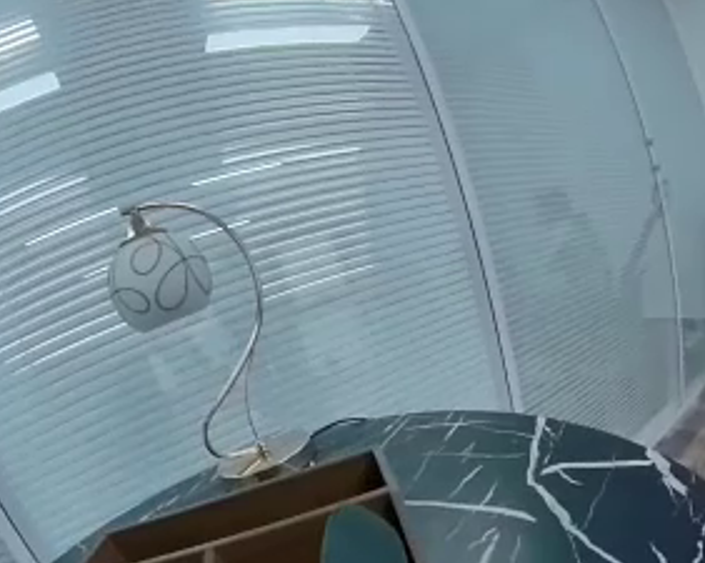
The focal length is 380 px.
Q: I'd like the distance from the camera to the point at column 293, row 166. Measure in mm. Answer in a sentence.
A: The depth of the point at column 293, row 166 is 719 mm.
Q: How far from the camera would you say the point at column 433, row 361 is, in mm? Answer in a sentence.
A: In camera coordinates, the point at column 433, row 361 has a depth of 777 mm.
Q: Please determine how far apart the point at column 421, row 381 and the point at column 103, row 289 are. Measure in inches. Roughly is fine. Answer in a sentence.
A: Measured point to point, the point at column 421, row 381 and the point at column 103, row 289 are 24 in apart.
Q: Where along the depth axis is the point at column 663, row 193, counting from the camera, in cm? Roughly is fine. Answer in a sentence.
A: The z-distance from the camera to the point at column 663, row 193 is 131 cm.
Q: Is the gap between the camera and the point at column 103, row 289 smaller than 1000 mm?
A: Yes.
